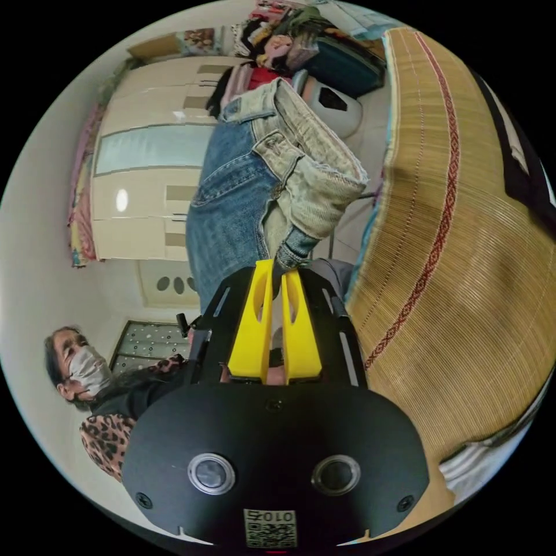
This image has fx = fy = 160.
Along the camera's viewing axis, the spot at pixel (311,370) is 6 centimetres out.
